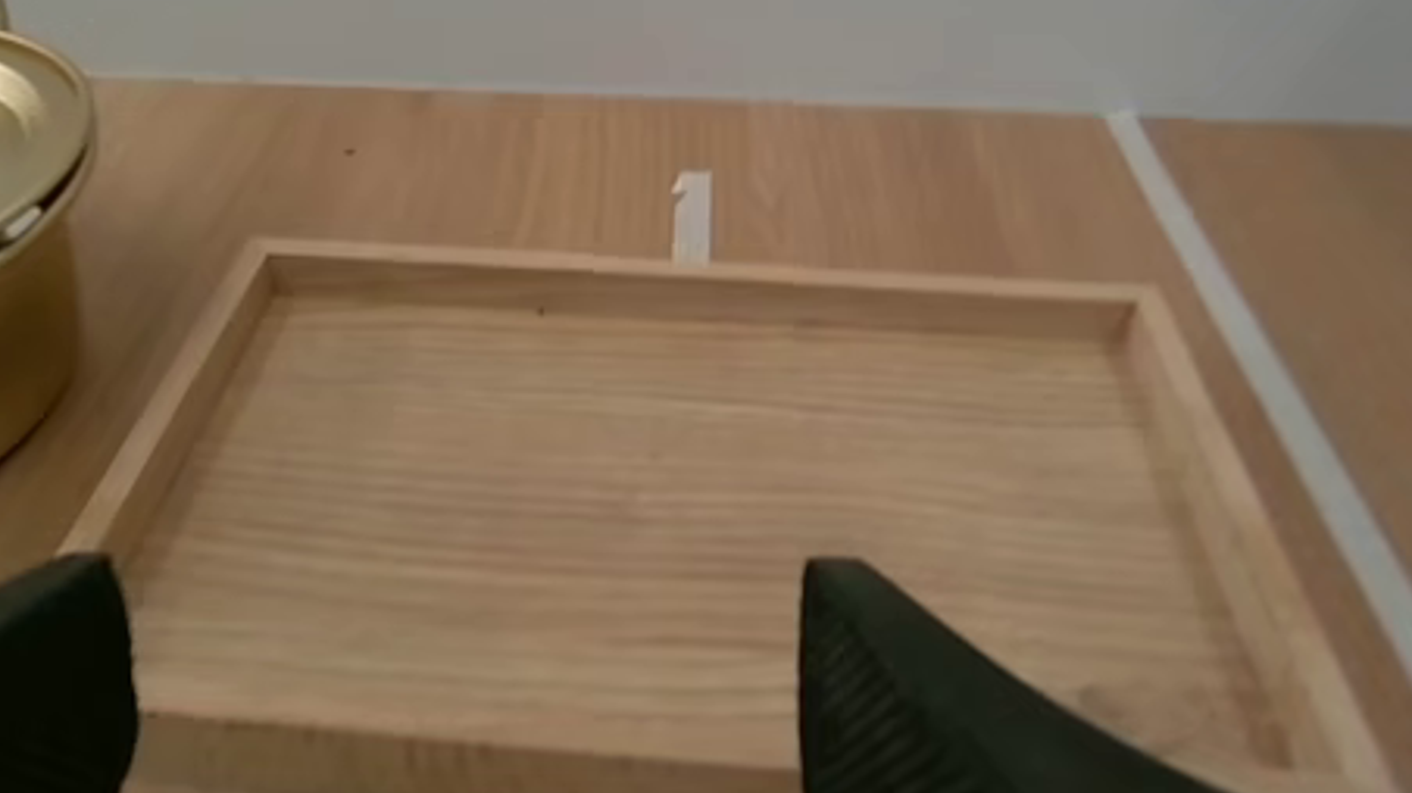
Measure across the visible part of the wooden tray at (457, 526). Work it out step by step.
Real size ≈ 26.2 cm
Edges: (84, 516), (1297, 583)
Apparent size = sqrt((1297 - 84)^2 + (583 - 516)^2) = 1215 px
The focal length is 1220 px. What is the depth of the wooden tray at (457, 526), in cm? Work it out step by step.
Distance from the camera = focal length * real size / apparent size = 1220 * 26.2 / 1215 = 26.3 cm
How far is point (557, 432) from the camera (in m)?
0.312
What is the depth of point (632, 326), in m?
0.348
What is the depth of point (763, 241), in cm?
40.0
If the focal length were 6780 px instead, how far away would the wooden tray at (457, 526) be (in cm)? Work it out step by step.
Distance from the camera = focal length * real size / apparent size = 6780 * 26.2 / 1215 = 146.2 cm
